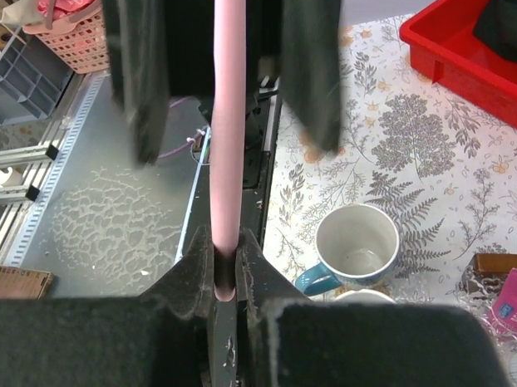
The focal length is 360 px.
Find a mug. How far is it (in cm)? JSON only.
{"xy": [356, 237], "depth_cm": 42.7}
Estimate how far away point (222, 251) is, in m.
0.114
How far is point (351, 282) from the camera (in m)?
0.366
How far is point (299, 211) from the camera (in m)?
0.521
